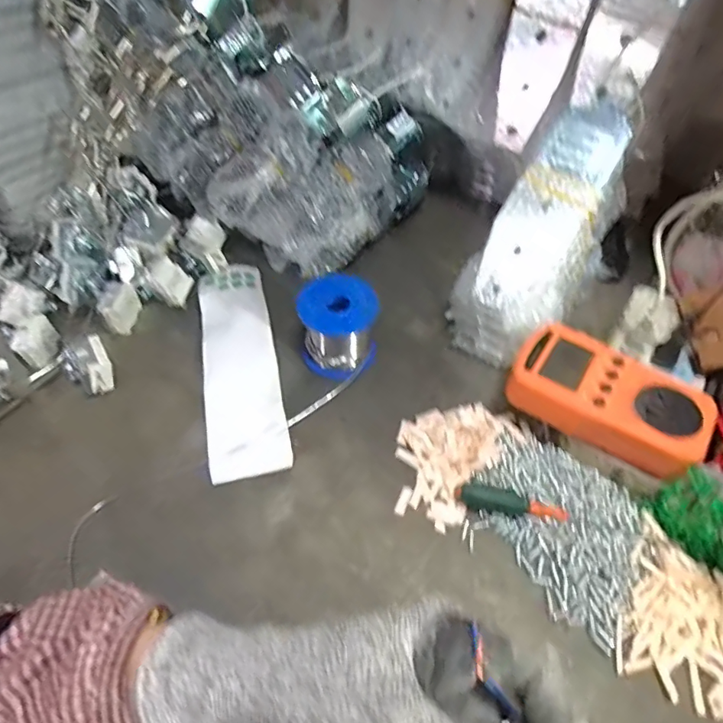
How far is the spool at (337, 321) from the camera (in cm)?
41.7
